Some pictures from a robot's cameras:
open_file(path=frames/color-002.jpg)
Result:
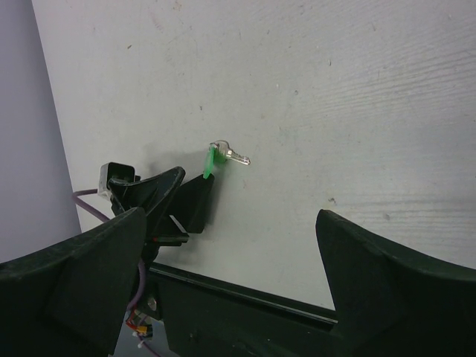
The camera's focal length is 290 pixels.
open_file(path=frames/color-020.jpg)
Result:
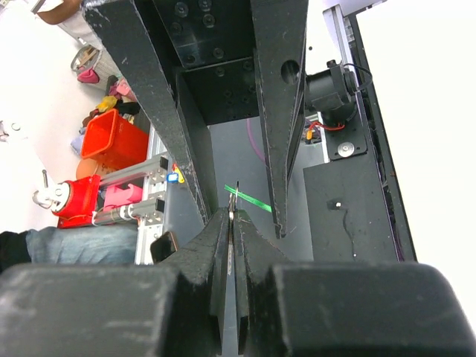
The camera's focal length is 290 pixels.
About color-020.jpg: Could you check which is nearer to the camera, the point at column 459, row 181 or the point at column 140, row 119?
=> point at column 459, row 181
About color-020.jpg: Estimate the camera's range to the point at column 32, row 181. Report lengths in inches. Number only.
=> 31.6
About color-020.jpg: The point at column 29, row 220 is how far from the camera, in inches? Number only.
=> 69.0
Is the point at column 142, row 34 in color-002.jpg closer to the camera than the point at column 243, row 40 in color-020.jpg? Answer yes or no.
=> no
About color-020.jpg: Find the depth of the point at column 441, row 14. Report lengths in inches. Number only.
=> 21.5
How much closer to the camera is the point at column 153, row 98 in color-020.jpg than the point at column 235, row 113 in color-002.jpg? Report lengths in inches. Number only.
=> 7.4
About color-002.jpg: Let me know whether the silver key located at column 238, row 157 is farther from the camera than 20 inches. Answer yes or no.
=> no
